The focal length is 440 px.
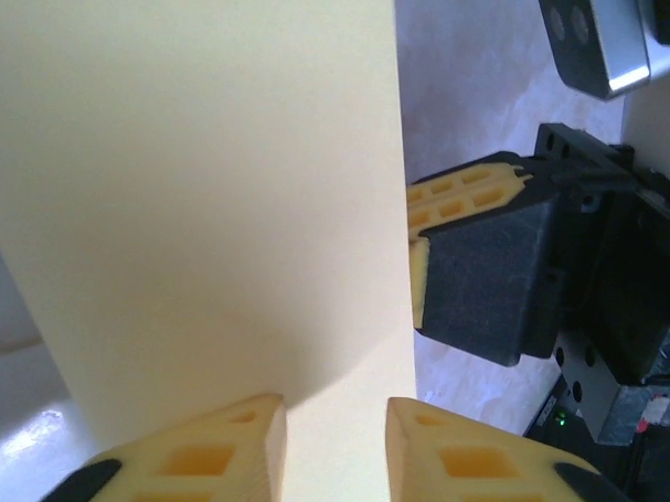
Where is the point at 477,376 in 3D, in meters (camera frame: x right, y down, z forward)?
(0.091, 0.081, 0.276)

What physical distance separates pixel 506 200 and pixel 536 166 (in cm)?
2.4

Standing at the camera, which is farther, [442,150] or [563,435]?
[563,435]

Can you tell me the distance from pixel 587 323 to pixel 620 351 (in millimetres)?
15

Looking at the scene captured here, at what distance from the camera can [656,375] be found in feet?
0.364

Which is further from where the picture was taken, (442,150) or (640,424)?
(442,150)

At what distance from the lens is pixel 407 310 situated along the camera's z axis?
0.108 m

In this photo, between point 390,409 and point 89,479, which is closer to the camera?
point 89,479

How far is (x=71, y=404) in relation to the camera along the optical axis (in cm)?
9.8

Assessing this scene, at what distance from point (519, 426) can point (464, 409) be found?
128 mm

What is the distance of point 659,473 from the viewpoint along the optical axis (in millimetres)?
332

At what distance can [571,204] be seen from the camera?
0.391 feet

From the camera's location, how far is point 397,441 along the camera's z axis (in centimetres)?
8.0

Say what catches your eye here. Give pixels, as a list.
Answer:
- sheet (208, 212)

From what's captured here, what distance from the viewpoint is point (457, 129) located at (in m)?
0.212

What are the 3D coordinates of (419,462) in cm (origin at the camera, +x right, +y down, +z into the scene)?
(1.3, 3.2, 6.4)

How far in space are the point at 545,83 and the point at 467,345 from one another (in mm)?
231

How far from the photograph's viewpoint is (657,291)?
0.358 ft
